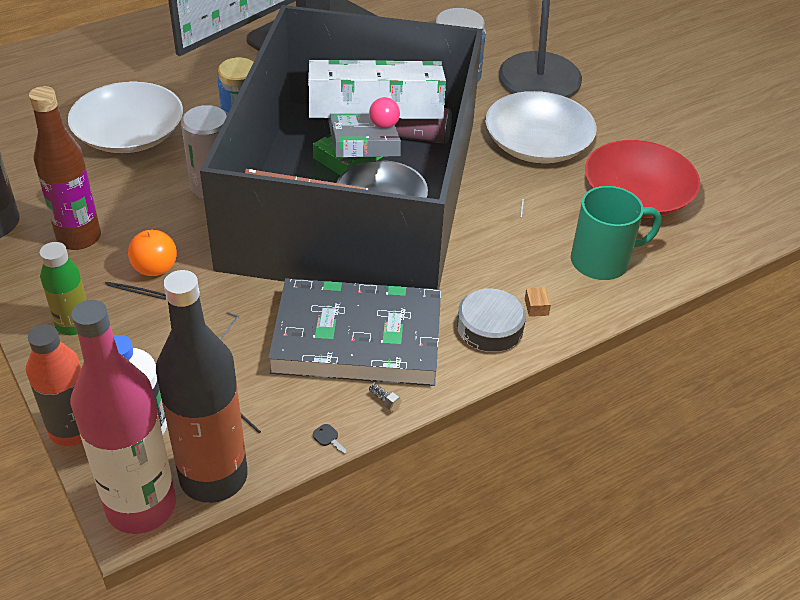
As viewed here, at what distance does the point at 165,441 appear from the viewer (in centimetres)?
116.8

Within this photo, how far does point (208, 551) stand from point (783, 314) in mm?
1562

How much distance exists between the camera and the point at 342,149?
4.484ft

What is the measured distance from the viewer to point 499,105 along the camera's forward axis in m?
1.59

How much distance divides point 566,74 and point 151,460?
1.00 meters

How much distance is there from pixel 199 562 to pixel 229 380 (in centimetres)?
121.2

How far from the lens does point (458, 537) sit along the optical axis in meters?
2.16

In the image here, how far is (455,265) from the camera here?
138.6 cm

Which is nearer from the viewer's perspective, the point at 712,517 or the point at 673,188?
the point at 673,188

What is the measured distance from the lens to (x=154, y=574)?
2.07 metres

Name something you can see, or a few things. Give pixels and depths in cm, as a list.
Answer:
- bottle (200, 398): 98.6 cm

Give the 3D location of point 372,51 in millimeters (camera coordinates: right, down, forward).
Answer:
(-41, -374, 1539)

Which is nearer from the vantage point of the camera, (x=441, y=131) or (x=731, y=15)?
(x=441, y=131)

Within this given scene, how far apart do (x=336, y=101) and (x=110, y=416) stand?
678 millimetres

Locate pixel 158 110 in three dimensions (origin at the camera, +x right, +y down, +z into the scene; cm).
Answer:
(-37.5, -29.4, 158.9)

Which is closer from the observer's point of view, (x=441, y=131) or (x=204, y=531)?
(x=204, y=531)

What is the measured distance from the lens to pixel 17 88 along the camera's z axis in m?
1.64

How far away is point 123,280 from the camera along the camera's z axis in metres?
1.34
